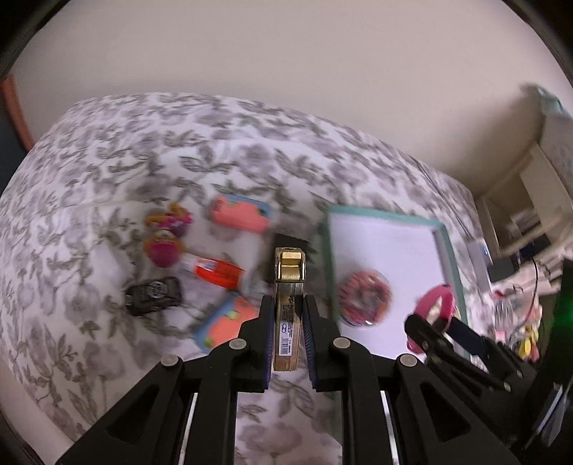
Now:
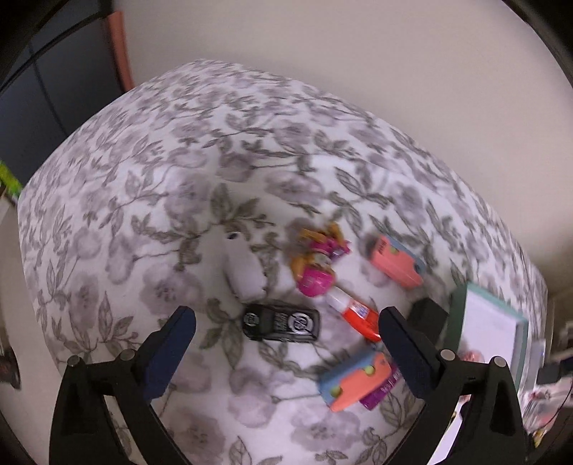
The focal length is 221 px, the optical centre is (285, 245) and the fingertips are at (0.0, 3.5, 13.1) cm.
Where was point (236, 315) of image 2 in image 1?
[122, 302]
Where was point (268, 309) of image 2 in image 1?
[136, 287]
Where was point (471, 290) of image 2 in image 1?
[336, 212]
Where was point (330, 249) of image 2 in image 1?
[170, 223]
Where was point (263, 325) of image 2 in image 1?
[135, 301]
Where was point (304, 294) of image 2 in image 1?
[162, 267]
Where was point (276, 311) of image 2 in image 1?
[139, 286]
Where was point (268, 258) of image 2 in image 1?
[135, 250]
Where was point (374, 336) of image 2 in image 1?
[228, 283]
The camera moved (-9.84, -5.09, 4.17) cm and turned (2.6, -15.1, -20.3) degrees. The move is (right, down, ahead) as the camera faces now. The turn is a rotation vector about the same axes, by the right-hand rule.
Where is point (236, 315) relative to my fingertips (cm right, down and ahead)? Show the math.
In image 1: (122, 302)
Lens distortion: too large to triangulate
Depth ≈ 20.1 cm
Right of the camera ≈ -4.8 cm
Down from the camera ≈ 6.7 cm
Offset = (right, down, depth) - fingertips = (-4.8, 6.7, 20.1) - (0.0, 3.5, 13.1) = (-4.8, 3.2, 7.0) cm
If I closed now, would that point be between the fingertips? no
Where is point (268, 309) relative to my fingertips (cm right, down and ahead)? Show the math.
In image 1: (136, 287)
Lens distortion: too large to triangulate
Depth ≈ 18.7 cm
Right of the camera ≈ -1.5 cm
Down from the camera ≈ 5.6 cm
Offset = (right, down, depth) - fingertips = (-1.5, 5.6, 18.7) - (0.0, 3.5, 13.1) = (-1.5, 2.1, 5.6) cm
If I closed now, would that point be between the fingertips? no
